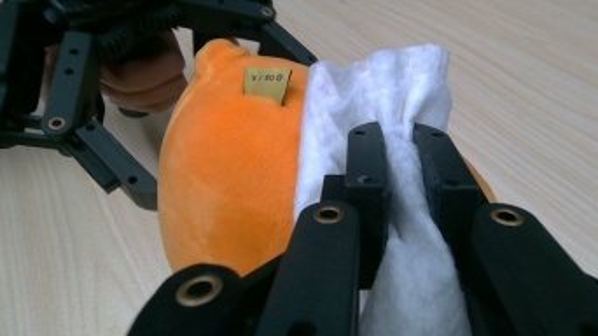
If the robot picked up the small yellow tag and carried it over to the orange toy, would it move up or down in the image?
down
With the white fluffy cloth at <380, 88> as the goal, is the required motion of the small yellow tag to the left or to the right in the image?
right
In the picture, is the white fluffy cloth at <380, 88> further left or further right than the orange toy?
right
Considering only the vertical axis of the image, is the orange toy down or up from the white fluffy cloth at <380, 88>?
down
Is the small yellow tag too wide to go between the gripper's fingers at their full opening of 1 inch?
no
